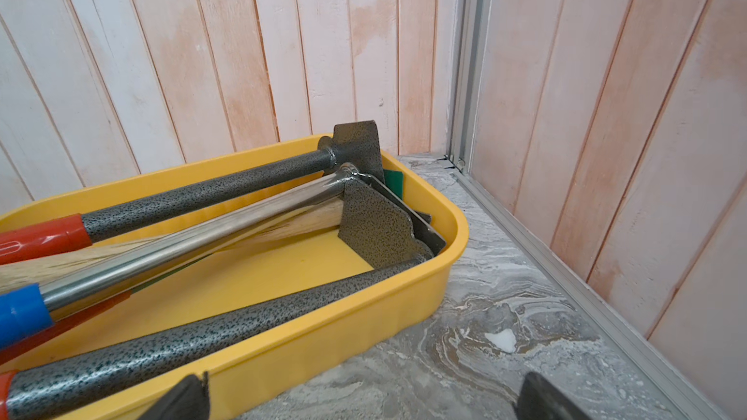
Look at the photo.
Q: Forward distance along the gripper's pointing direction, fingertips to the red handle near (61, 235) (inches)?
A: 5.3in.
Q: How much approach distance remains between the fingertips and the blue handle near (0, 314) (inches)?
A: 2.4in.
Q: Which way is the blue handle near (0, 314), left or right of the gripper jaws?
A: Left.
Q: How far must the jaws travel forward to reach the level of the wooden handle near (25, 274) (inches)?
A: 3.6in.
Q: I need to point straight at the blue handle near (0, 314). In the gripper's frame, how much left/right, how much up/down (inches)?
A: Left by 7.3in and down by 1.2in.
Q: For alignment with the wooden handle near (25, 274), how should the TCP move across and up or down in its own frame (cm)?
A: Left by 20.2cm and down by 3.1cm.
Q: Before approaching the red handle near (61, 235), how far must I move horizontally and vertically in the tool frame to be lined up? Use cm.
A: Left by 21.7cm and down by 3.1cm.
